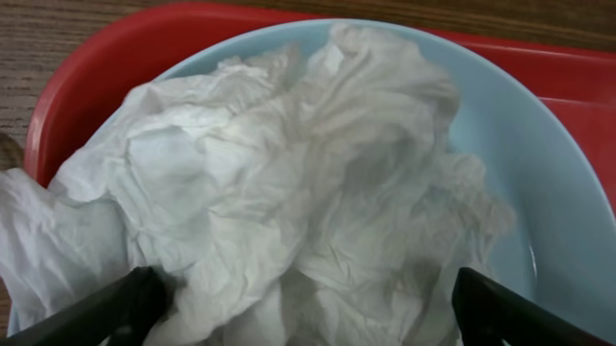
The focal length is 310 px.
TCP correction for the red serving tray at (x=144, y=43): 4.9 cm left; 6.6 cm up
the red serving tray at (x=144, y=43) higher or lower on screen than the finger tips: higher
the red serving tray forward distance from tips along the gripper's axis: 3.2 cm
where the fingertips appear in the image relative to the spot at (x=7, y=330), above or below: above
